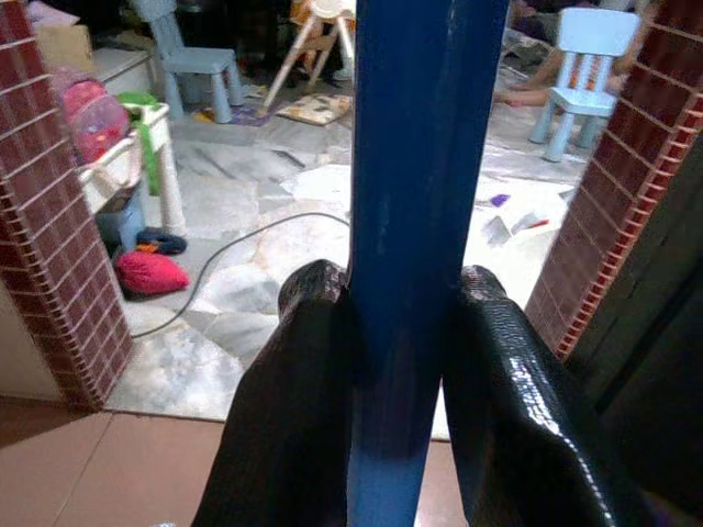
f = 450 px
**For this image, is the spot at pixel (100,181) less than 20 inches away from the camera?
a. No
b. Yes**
a. No

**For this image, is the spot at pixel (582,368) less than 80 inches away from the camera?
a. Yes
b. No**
a. Yes

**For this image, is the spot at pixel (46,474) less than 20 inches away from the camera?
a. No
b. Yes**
a. No

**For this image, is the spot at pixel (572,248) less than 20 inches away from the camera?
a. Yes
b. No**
b. No

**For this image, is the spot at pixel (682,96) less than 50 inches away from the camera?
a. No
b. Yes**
b. Yes

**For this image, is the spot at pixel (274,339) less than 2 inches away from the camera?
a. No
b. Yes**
a. No

